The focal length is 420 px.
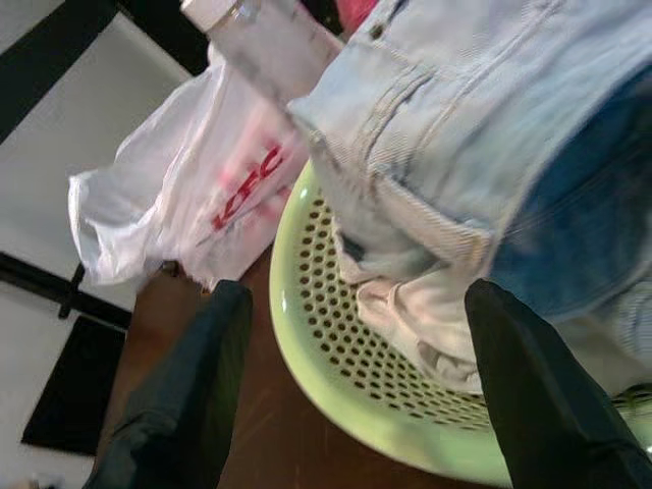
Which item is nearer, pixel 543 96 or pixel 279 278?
pixel 543 96

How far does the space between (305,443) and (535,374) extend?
266 millimetres

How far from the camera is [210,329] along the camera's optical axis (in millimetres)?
80

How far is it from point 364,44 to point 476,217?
87mm

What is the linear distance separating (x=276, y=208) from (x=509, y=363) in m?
0.388

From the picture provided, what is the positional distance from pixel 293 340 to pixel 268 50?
0.212m

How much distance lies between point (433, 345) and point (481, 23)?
0.156 metres

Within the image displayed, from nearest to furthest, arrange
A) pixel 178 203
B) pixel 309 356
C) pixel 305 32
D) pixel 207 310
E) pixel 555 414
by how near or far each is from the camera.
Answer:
pixel 555 414
pixel 207 310
pixel 309 356
pixel 305 32
pixel 178 203

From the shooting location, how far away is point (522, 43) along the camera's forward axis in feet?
0.362

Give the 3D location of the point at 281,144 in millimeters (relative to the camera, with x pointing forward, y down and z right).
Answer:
(420, -99, -49)

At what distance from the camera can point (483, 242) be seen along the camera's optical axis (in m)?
0.107

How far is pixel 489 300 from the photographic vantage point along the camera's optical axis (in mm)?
96

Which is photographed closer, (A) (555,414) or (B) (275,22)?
(A) (555,414)

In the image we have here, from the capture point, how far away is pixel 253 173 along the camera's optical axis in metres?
0.422

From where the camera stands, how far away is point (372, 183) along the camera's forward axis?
0.132 metres

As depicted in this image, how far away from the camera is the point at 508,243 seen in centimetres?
11.0

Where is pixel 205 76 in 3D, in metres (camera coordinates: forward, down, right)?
(0.480, -0.192, -0.144)

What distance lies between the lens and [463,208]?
0.368 feet

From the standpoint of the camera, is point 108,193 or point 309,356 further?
point 108,193

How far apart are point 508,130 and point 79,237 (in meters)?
0.540

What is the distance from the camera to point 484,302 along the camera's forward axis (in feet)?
0.324

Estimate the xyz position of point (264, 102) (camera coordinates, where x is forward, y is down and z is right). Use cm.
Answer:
(39.0, -13.2, -6.1)

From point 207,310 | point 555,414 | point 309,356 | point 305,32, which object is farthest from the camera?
point 305,32
